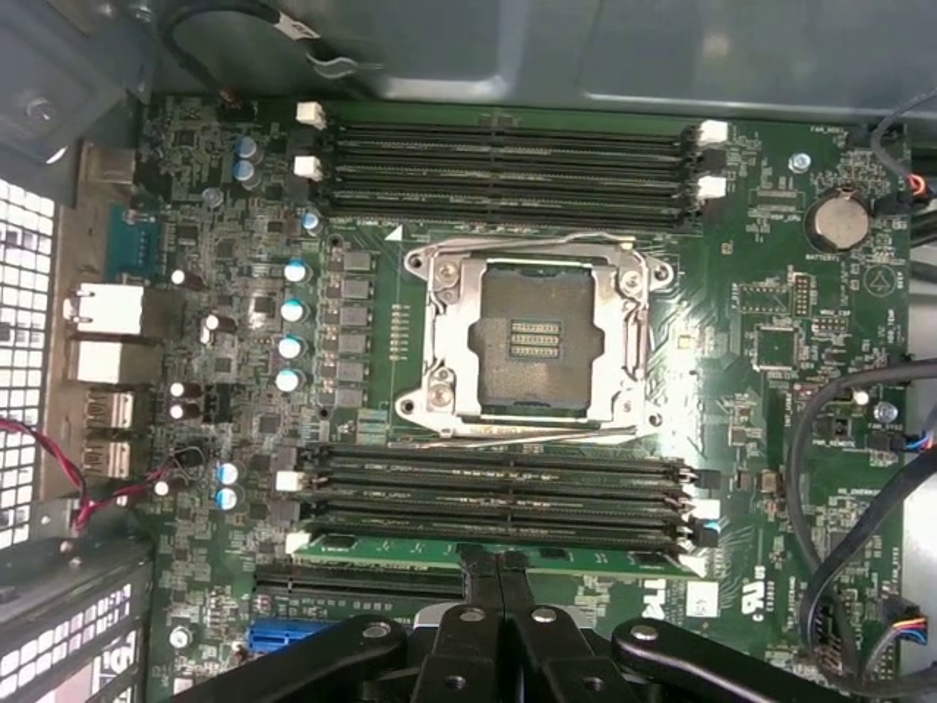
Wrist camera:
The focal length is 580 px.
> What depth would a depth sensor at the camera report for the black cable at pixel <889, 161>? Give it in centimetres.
That's 21.0 cm.
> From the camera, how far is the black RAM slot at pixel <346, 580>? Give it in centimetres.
Roughly 21.9 cm.
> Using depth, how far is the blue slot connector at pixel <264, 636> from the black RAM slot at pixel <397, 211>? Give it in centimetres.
roughly 16.8 cm
